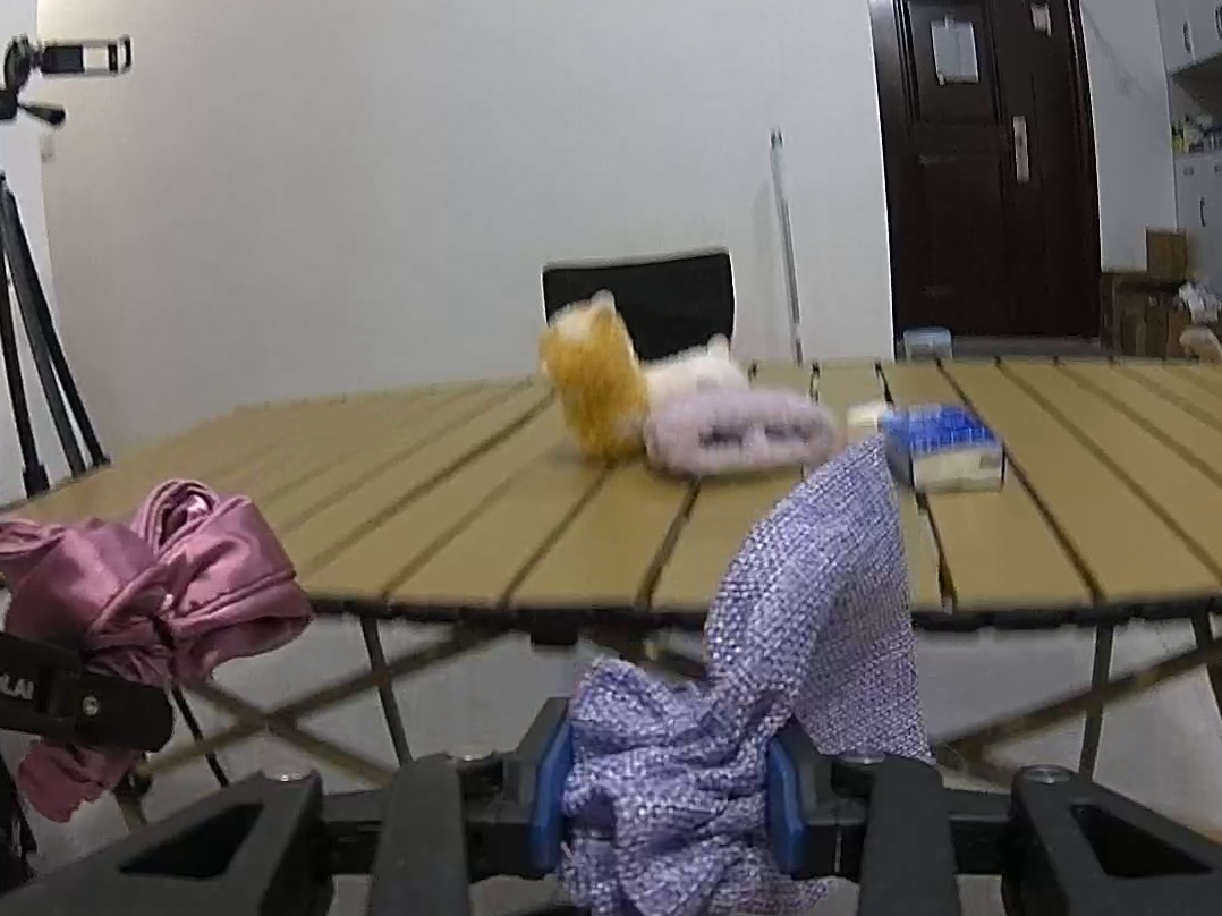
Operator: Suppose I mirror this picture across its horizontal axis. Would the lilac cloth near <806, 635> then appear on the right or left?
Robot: right
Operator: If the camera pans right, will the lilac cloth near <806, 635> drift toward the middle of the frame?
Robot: yes
